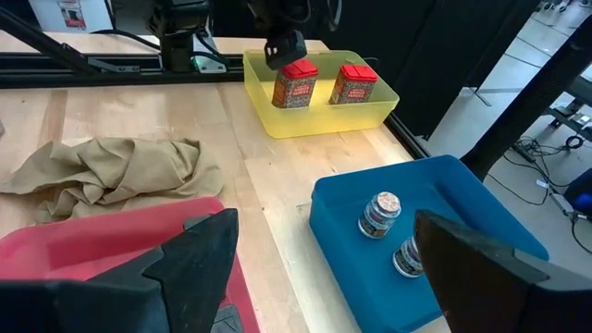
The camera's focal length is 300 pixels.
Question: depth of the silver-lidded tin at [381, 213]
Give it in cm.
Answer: Close to 37.1 centimetres.

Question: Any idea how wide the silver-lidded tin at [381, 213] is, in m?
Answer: My estimate is 0.039 metres.

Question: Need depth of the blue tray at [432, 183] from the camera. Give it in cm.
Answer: 48.8 centimetres.

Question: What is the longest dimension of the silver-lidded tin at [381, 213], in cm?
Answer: Approximately 6.5 centimetres.

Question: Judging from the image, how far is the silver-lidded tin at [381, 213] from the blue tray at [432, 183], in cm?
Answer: It's about 16.8 centimetres.

